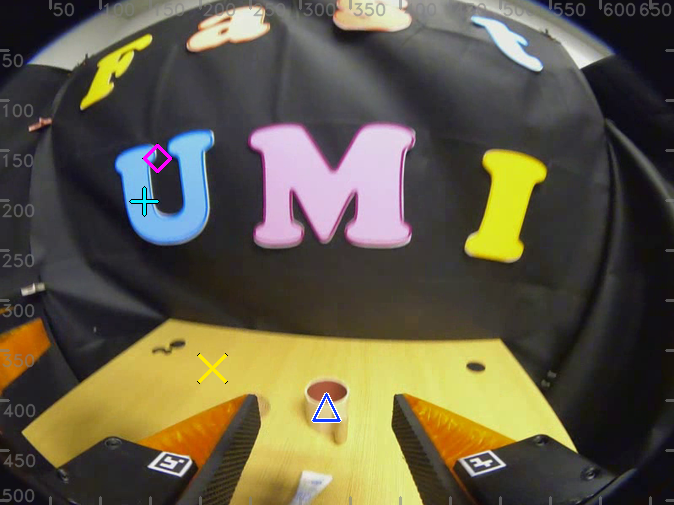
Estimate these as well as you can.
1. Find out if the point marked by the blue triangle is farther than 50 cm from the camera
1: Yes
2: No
2: No
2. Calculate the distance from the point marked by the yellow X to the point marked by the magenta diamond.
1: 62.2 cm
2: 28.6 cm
1: 62.2 cm
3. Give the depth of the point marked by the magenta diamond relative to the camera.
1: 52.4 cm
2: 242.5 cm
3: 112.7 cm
1: 52.4 cm
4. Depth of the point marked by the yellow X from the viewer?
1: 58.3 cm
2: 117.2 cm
1: 58.3 cm
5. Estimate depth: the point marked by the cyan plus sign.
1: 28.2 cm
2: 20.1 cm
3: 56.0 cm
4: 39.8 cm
3: 56.0 cm
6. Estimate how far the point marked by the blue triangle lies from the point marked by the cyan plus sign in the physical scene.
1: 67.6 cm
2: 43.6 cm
1: 67.6 cm
